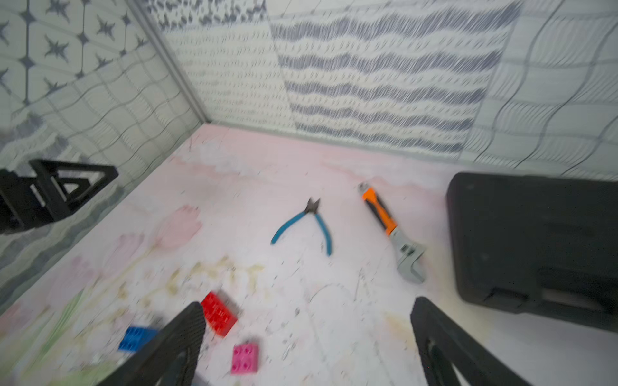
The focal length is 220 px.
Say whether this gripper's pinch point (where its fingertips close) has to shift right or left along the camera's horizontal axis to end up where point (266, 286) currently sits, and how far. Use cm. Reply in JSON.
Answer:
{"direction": "left", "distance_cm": 7.0}

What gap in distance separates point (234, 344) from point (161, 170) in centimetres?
53.2

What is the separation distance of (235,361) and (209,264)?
0.176 m

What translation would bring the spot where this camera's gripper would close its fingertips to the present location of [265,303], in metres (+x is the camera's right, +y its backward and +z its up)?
(-0.068, -0.264, -0.127)

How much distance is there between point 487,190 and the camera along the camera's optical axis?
0.329 metres

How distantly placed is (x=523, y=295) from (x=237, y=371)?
36.7 centimetres

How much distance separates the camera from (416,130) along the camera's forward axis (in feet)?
1.557

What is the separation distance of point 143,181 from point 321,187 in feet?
1.744

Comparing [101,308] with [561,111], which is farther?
[101,308]

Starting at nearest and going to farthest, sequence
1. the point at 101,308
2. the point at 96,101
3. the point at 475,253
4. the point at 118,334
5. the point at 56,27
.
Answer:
the point at 475,253 < the point at 118,334 < the point at 101,308 < the point at 56,27 < the point at 96,101

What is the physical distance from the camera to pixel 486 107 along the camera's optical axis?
38.5 cm

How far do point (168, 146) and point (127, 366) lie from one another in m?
0.786

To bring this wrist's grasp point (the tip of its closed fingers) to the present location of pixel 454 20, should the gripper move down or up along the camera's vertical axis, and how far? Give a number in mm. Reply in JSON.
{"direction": "up", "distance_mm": 286}

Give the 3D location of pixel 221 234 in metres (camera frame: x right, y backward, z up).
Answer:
(-0.180, -0.462, -0.091)

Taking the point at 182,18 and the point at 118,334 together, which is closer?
the point at 118,334

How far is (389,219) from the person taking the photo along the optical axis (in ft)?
1.275

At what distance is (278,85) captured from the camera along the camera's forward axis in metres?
0.556

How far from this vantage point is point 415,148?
19.91 inches

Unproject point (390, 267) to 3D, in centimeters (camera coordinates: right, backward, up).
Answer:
(13.9, -35.4, -12.0)

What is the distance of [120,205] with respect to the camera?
0.587 metres

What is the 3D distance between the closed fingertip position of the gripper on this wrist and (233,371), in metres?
0.288

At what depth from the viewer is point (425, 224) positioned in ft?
1.267

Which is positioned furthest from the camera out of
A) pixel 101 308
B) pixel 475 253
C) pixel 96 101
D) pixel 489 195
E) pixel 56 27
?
pixel 96 101

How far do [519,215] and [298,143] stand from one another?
0.460 meters

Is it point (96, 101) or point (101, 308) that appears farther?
point (96, 101)

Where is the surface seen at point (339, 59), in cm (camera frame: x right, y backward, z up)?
(6.9, -44.0, 24.5)

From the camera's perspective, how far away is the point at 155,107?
0.659 metres
